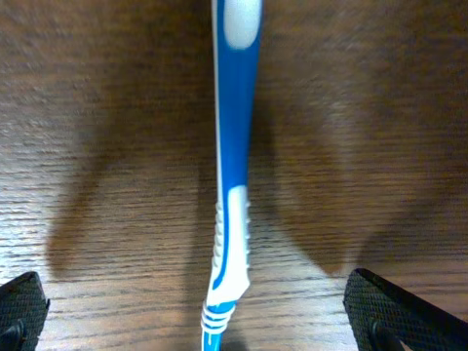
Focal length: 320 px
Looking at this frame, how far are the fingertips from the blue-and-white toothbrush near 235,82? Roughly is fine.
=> 6 cm.
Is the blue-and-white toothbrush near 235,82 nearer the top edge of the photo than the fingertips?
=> Yes.
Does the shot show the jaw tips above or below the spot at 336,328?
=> Above.
